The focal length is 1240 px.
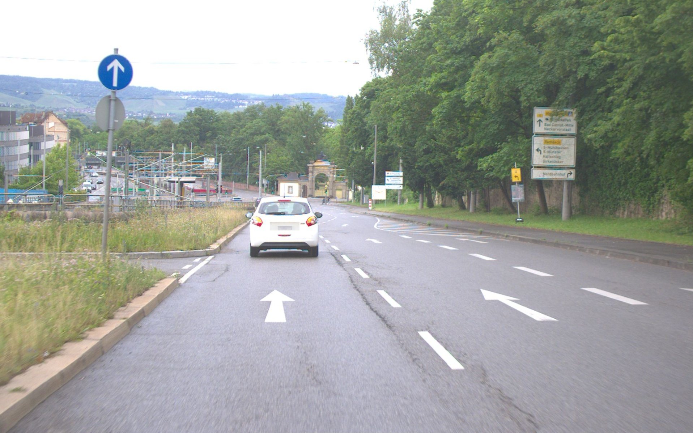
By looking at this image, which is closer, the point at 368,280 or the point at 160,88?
the point at 160,88

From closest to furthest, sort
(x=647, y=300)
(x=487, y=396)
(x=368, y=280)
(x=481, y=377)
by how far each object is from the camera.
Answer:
(x=487, y=396)
(x=481, y=377)
(x=647, y=300)
(x=368, y=280)

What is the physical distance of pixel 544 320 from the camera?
14.6m

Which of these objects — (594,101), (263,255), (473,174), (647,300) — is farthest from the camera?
(473,174)

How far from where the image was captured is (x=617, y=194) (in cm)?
5817

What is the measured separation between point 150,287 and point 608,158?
44.9 metres

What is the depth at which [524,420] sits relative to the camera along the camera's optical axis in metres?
8.46

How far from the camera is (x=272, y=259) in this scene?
92.8 feet

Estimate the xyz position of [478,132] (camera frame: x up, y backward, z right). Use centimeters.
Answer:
(512, -7582, 805)

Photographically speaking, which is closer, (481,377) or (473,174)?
(481,377)

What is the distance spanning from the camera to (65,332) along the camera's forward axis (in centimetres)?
1116

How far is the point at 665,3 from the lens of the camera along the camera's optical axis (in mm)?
36742

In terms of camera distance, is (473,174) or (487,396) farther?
(473,174)

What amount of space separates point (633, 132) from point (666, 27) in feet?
22.3

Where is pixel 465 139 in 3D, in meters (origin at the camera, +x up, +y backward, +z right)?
(4.69, -76.23, 7.34)

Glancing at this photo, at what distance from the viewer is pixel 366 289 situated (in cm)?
1938

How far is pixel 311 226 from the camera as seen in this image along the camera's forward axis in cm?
2905

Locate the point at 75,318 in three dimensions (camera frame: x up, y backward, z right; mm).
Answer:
(-946, -11565, -2529)

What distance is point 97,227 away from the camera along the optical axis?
29031mm

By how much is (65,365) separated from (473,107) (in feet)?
199

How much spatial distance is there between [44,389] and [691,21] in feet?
89.2

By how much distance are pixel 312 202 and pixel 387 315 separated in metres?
13.8

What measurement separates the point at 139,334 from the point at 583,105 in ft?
137
